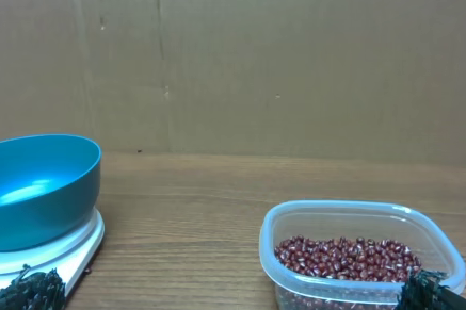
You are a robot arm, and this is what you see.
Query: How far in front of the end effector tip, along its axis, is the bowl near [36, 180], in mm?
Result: The bowl near [36, 180] is 309mm ahead.
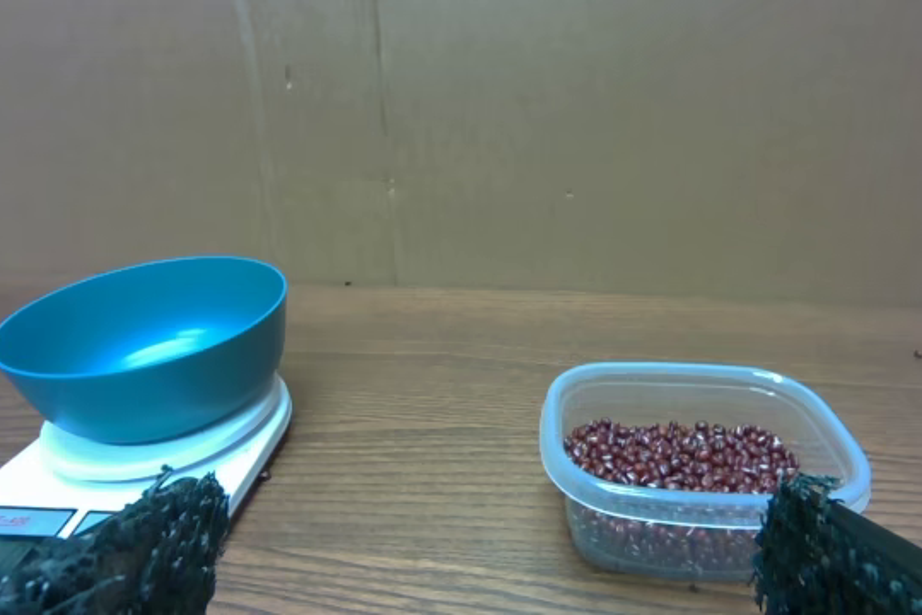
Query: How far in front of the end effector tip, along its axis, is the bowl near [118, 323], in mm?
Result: The bowl near [118, 323] is 289mm ahead.
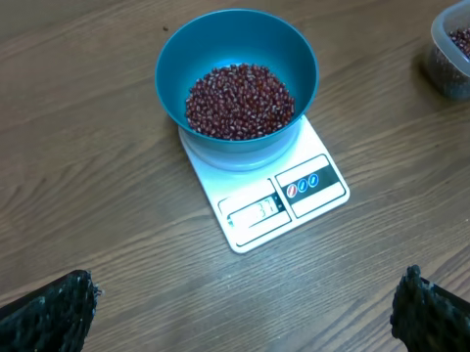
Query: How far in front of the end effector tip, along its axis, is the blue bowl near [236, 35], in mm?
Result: The blue bowl near [236, 35] is 341mm ahead.
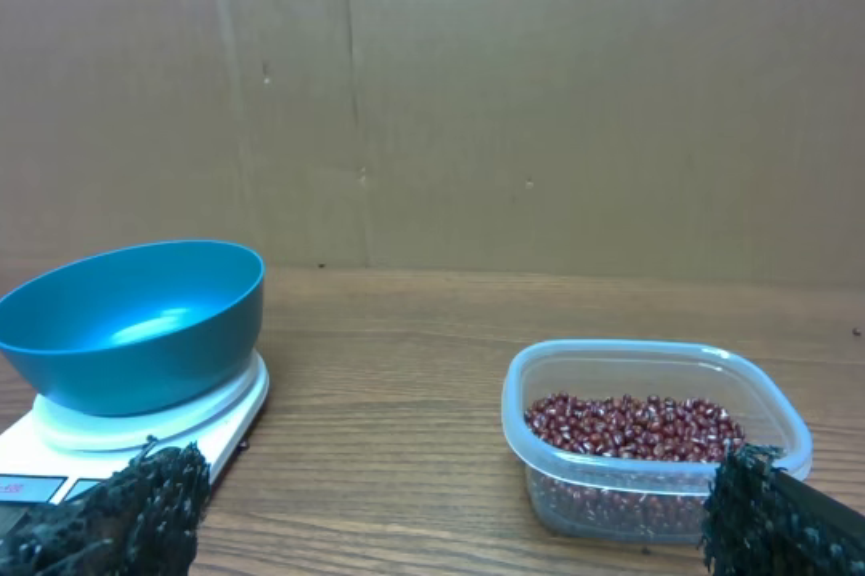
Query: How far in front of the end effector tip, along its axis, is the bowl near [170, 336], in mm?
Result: The bowl near [170, 336] is 189mm ahead.
